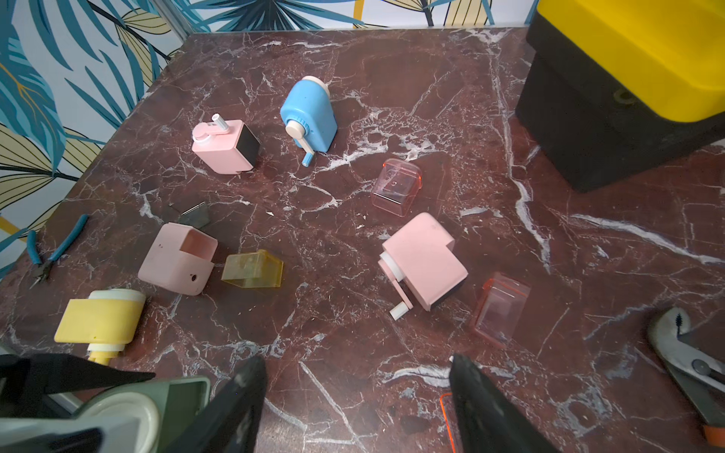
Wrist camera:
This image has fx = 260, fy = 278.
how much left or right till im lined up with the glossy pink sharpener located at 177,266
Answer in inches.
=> 8.9 in left
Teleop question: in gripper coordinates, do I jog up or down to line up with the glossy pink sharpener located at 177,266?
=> down
